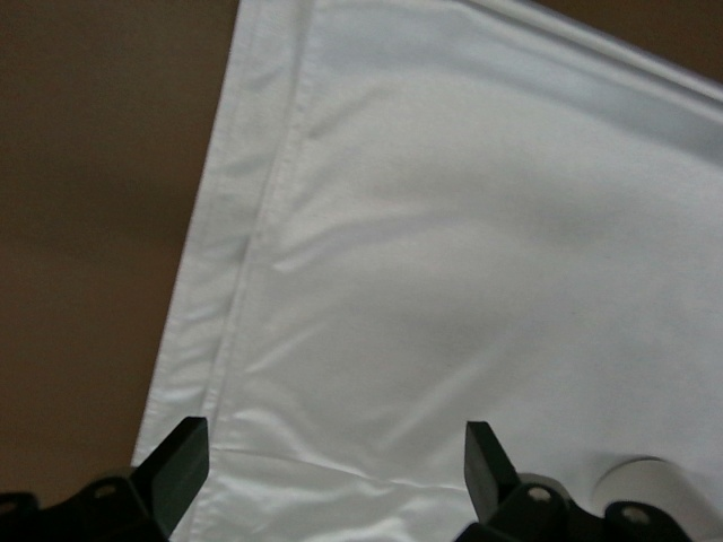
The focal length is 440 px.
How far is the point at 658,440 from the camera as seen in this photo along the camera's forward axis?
0.377 meters

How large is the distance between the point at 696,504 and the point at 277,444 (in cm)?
33.7

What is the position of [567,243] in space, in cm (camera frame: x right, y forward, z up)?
(14.5, 31.2, 2.3)

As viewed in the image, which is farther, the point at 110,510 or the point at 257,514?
the point at 257,514

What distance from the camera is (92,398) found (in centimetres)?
33.8

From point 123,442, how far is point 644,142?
1.471ft

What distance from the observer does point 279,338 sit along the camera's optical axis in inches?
12.84

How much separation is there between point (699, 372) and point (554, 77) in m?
0.268

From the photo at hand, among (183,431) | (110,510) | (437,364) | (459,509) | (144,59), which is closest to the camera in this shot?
(110,510)

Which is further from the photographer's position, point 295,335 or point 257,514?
point 257,514

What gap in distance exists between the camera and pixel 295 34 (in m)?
0.260

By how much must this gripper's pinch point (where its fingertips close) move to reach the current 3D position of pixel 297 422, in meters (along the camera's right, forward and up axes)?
(-0.044, 0.188, -0.056)

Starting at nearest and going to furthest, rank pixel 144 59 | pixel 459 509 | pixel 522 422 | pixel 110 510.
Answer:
pixel 110 510, pixel 144 59, pixel 522 422, pixel 459 509

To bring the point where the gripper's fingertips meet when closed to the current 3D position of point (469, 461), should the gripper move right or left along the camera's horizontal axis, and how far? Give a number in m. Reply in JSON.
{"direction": "right", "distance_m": 0.045}

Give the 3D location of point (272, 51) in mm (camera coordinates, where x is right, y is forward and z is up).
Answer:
(-56, 263, 136)

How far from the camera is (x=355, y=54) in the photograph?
265 millimetres

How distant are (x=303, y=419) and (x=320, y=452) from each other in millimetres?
35

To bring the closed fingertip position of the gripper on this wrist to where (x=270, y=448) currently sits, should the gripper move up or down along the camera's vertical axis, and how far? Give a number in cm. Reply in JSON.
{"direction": "down", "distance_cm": 8.0}

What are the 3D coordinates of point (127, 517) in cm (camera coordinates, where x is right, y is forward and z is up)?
(-5.0, 9.1, -5.1)

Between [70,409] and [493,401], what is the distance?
1.099 ft

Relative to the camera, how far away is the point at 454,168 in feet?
0.955

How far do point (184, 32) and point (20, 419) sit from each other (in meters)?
0.317

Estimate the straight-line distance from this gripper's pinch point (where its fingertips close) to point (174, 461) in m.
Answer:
0.060

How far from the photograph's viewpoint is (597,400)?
1.178ft

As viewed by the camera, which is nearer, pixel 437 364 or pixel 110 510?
pixel 110 510

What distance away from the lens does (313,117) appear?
0.907ft

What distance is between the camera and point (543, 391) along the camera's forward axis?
0.353m
